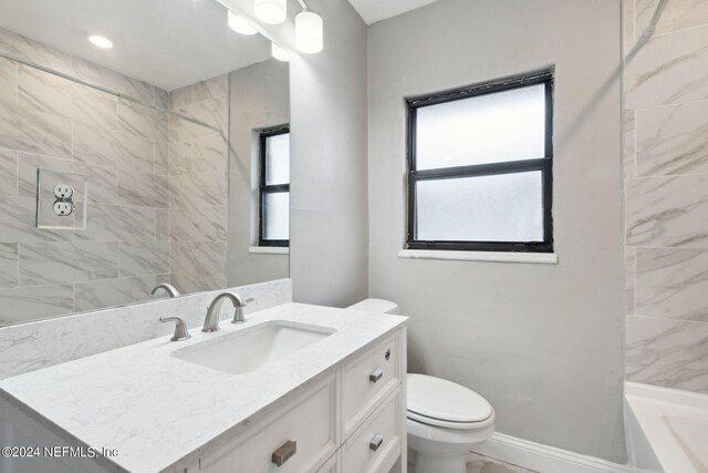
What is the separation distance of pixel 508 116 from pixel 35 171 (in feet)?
6.58

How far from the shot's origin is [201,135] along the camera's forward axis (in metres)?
1.14

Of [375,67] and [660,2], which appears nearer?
[660,2]

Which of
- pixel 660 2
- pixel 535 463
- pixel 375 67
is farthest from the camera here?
pixel 375 67

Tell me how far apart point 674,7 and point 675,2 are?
0.7 inches

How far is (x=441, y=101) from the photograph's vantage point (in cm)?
200

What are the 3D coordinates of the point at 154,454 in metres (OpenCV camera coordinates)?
(-0.28, 0.31, 0.46)

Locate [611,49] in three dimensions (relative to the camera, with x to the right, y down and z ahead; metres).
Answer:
(1.19, -0.87, 1.52)

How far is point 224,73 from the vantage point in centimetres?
123

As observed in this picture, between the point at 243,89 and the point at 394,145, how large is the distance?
3.38 feet

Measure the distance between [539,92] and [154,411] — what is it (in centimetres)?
210

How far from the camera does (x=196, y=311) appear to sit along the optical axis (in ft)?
3.61

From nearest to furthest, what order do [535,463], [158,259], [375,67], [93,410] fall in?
[93,410] < [158,259] < [535,463] < [375,67]

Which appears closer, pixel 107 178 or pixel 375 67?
pixel 107 178

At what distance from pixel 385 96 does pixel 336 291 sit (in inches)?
50.1

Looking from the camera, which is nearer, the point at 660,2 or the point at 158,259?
the point at 158,259

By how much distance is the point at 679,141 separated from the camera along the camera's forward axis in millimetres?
1395

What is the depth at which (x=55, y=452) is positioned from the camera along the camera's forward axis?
1.79 ft

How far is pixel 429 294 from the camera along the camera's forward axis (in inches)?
76.9

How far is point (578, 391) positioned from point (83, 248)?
6.81ft

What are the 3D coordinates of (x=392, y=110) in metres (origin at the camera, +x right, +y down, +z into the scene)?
(0.24, -0.80, 2.08)

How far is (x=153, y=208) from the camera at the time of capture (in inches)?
39.9

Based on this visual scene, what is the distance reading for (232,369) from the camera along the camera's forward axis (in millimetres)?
1027
